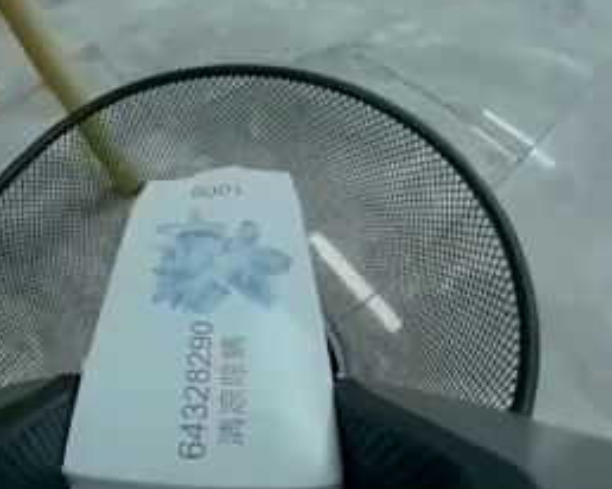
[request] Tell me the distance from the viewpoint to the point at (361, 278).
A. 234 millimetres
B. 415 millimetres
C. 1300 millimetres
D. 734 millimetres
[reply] B
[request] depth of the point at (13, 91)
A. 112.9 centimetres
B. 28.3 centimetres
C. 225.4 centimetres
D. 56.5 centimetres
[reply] D
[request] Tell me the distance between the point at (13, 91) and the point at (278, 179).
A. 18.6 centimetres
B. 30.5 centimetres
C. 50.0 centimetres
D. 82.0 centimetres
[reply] D
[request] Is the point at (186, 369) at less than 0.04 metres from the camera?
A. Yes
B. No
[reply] B
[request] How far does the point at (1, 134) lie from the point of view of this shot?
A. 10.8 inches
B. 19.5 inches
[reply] B
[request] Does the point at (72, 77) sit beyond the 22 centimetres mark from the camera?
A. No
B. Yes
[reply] B
